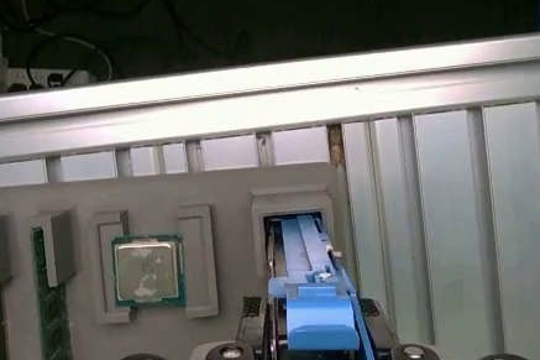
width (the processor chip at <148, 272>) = 4 centimeters
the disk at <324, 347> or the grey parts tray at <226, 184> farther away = the grey parts tray
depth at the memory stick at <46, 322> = 25 centimeters
